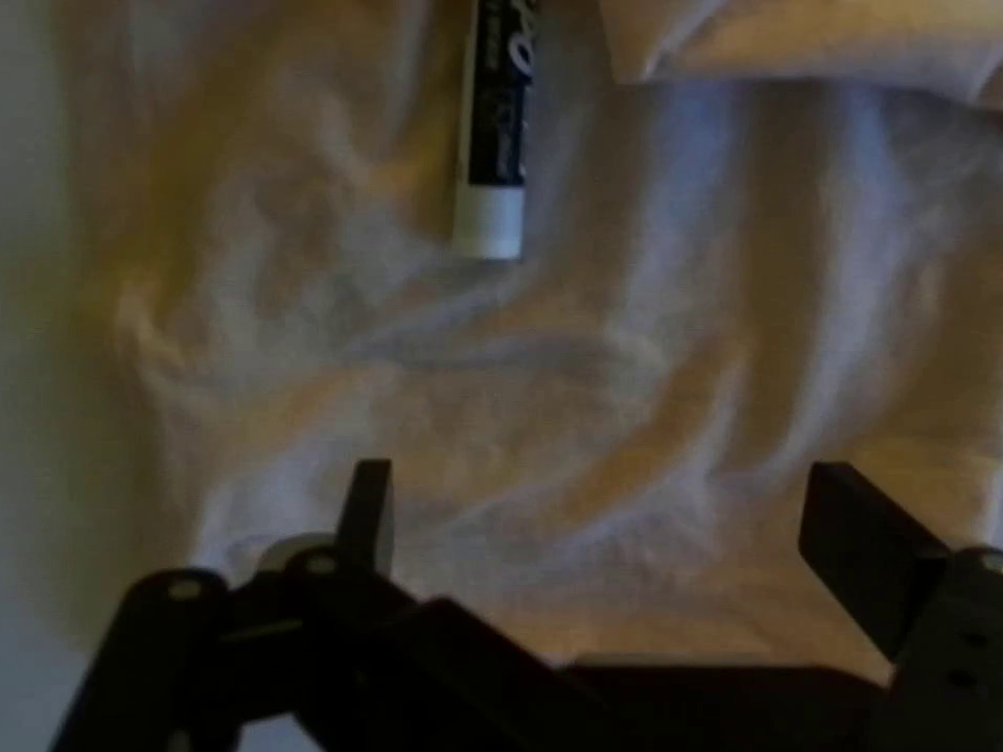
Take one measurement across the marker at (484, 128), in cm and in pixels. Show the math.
Real size ~ 1.6 cm
Opposite edges: (461, 127), (524, 130)
Size in the image = sqrt((524 - 461)**2 + (130 - 127)**2) = 63 px
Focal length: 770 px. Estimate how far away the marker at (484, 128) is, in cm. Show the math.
Depth = focal length * real size / size in the image = 770 * 1.6 / 63 = 19.6 cm
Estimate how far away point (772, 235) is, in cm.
20.8
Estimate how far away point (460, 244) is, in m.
0.209
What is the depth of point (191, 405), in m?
0.235
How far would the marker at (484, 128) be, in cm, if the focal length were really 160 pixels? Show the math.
Depth = focal length * real size / size in the image = 160 * 1.6 / 63 = 4.1 cm
